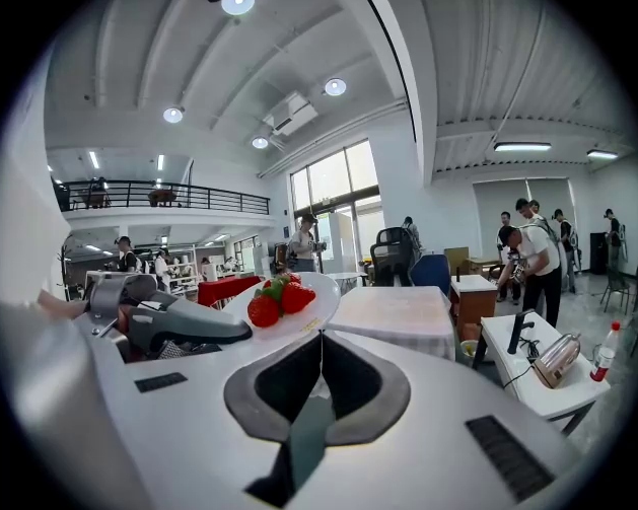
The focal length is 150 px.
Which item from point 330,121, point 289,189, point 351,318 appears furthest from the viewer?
point 289,189

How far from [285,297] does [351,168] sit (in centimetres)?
558.9

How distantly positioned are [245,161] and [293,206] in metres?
2.930

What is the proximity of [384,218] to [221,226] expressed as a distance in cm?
594.6

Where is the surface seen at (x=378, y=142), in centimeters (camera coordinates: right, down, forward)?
(180.6, -342.6, 383.2)

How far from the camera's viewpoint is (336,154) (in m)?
4.968

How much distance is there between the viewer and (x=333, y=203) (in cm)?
513.6

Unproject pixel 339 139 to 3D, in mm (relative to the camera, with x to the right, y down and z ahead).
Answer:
(688, -4000, 4507)

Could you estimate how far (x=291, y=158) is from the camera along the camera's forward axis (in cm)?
530.3

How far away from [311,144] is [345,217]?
10.112ft

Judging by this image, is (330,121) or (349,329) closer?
(349,329)

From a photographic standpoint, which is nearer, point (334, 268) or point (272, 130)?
point (334, 268)

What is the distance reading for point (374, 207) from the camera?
14.880 feet

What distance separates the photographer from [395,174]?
372.2cm

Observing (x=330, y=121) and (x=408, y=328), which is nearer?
(x=408, y=328)

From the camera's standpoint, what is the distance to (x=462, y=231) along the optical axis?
291.9cm

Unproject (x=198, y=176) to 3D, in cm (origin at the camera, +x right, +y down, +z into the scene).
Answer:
(-426.6, -274.8, 423.0)

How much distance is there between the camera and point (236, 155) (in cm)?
523.0

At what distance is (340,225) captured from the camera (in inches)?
149.43

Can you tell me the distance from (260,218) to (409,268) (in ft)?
18.390

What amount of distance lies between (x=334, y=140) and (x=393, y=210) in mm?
3258

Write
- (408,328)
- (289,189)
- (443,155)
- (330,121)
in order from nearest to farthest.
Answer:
1. (408,328)
2. (443,155)
3. (330,121)
4. (289,189)

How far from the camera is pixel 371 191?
172.99 inches
